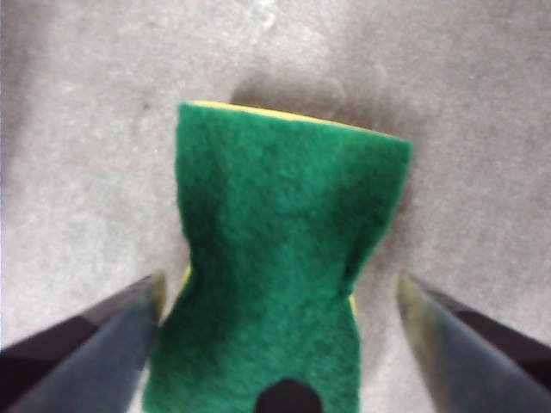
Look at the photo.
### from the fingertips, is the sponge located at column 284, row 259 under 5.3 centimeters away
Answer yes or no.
Yes.

